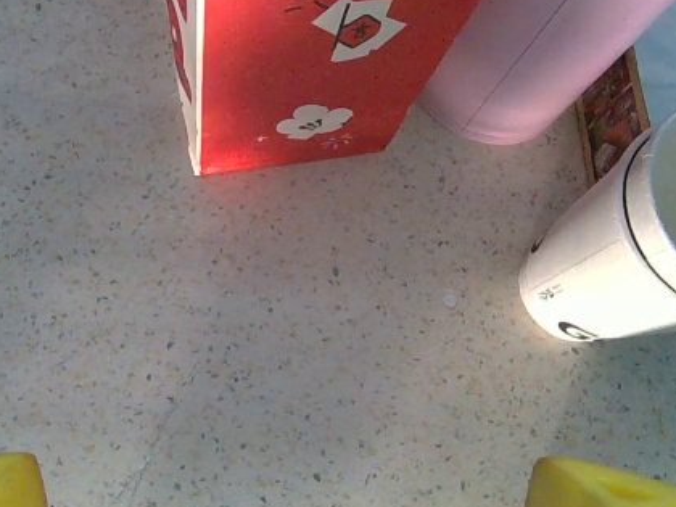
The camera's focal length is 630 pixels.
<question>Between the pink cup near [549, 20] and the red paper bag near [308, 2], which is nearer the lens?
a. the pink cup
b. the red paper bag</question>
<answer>b.</answer>
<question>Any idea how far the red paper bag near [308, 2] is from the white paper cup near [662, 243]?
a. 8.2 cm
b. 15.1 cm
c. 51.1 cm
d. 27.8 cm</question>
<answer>b.</answer>
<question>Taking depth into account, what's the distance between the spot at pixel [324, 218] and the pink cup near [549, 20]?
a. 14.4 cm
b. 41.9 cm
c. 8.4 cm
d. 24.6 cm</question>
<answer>a.</answer>
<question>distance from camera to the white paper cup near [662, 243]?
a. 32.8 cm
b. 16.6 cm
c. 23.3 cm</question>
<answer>c.</answer>
